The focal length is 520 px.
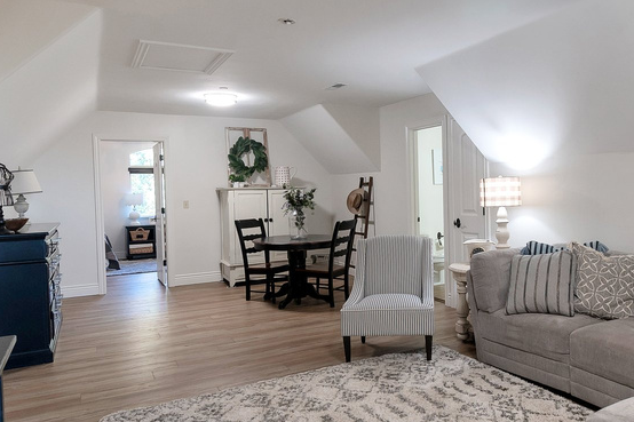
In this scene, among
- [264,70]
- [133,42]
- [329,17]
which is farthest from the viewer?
[264,70]

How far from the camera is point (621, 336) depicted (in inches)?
102

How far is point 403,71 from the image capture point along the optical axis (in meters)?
4.75

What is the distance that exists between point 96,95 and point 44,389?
130 inches

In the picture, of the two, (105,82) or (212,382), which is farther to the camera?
(105,82)

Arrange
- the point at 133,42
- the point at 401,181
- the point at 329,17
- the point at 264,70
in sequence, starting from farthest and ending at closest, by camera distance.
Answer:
the point at 401,181
the point at 264,70
the point at 133,42
the point at 329,17

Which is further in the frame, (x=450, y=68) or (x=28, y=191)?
(x=28, y=191)

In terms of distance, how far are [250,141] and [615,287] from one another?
5896 millimetres

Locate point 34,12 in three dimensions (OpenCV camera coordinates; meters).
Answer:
(-1.53, -1.12, 3.25)

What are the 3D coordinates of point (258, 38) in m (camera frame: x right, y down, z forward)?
(-0.39, -1.25, 3.90)

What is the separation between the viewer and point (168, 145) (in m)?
7.69

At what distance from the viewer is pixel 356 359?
4.02 meters

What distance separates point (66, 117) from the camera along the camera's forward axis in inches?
235

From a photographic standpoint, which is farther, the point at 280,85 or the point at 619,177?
the point at 280,85

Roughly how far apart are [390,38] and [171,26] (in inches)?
58.1

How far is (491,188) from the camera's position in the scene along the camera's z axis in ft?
14.0

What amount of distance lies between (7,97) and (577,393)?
12.8 ft

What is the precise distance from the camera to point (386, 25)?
3.46 metres

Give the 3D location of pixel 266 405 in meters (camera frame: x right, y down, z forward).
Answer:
(-0.27, 1.17, 3.30)

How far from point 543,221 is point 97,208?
5.51m

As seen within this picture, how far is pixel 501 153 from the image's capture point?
180 inches

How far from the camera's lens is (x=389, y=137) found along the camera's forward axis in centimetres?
668

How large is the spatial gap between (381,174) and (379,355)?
331 centimetres
